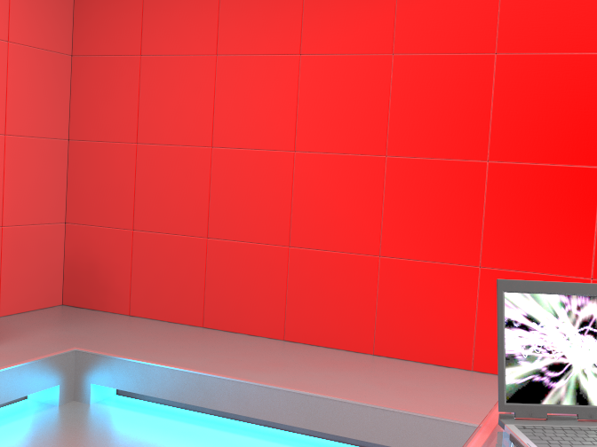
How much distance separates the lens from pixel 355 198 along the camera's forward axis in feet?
13.0

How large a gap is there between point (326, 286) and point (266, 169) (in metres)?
0.70

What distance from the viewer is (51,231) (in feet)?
15.3

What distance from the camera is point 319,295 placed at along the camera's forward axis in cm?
407

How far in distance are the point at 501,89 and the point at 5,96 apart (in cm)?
259

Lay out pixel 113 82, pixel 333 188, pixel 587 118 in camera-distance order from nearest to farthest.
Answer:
1. pixel 587 118
2. pixel 333 188
3. pixel 113 82

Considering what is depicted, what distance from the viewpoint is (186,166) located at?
4.38 m

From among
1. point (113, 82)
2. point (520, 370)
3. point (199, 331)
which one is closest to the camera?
point (520, 370)

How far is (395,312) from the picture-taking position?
3899 millimetres

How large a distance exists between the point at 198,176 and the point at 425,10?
151 centimetres

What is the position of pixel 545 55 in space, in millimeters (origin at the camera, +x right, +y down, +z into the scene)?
(1115, -761, 3549)

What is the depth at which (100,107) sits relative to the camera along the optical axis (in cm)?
461

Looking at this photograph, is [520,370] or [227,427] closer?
[520,370]

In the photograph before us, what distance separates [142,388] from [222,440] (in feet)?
1.60

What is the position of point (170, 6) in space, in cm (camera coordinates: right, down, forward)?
(-71, -121, 438)

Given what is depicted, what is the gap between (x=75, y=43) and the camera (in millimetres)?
4670

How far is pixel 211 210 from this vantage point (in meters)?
4.32

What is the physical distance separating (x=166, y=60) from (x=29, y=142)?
897mm

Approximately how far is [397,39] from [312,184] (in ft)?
2.77

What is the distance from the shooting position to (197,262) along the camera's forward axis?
4.37 meters

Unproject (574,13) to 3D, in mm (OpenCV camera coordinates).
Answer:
(1226, -934, 3487)

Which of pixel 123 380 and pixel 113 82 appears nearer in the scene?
pixel 123 380

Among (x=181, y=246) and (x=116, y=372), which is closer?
(x=116, y=372)
